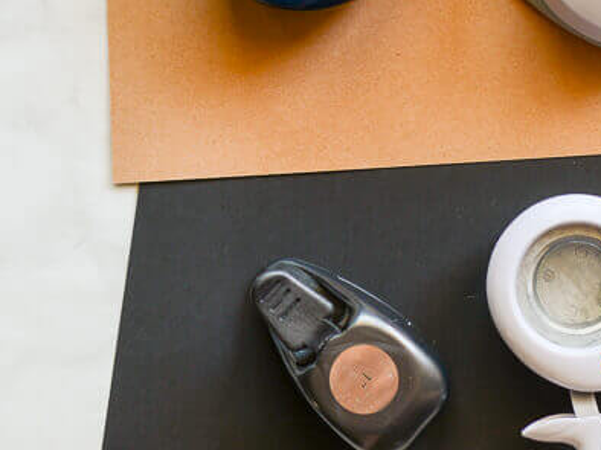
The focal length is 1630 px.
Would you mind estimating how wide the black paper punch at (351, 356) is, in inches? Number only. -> 1.9
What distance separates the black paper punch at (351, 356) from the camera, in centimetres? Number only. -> 61.3
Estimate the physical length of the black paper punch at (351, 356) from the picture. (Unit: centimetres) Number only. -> 8.5
